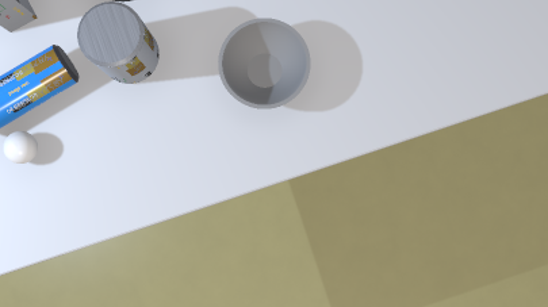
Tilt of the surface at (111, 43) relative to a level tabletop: 0°
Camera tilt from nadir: 4°
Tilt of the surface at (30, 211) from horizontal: 0°
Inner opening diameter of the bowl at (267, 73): 4 in
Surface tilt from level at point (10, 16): 90°
